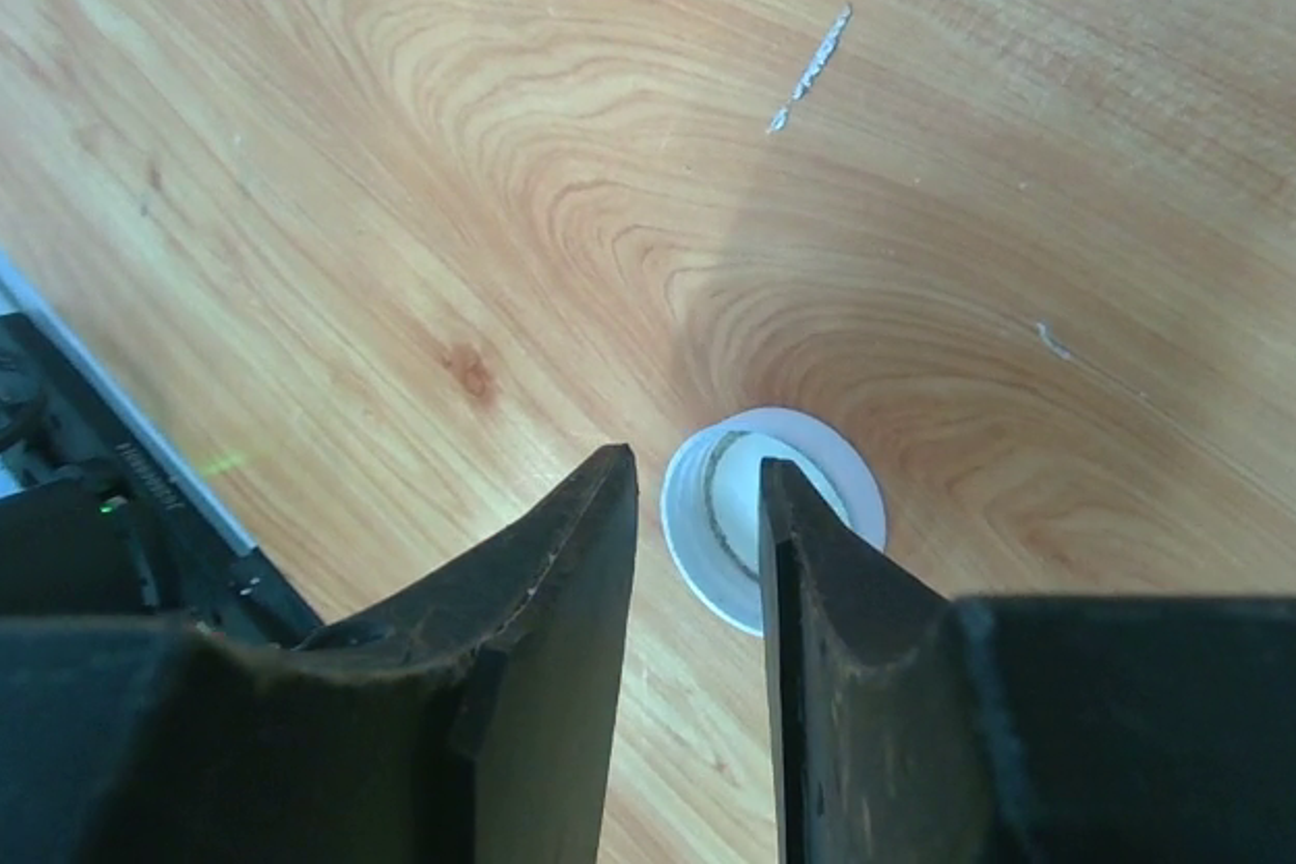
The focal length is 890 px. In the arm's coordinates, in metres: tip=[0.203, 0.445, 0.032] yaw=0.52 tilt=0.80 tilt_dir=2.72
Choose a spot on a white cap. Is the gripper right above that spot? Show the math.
White cap: pixel (710, 506)
Where the gripper would land: (738, 443)
Error right in the image: about -0.007 m
Error up in the image: about -0.014 m
Image right, in the arm's axes = (cos(yaw), sin(yaw)) = (cos(0.52), sin(0.52)) = (0.868, 0.497)
Image up, in the arm's axes = (-sin(yaw), cos(yaw)) = (-0.497, 0.868)
Move = error right * image right + error up * image up = -0.007 * (0.868, 0.497) + (-0.014) * (-0.497, 0.868) = (0.001, -0.016) m
Goal = tip + move = (0.203, 0.445) + (0.001, -0.016) = (0.204, 0.429) m
Distance to move = sqrt(0.001^2 + (-0.016)^2) = 0.016 m
Lined up (within 0.02 m)? 0.016 < 0.02, so yes
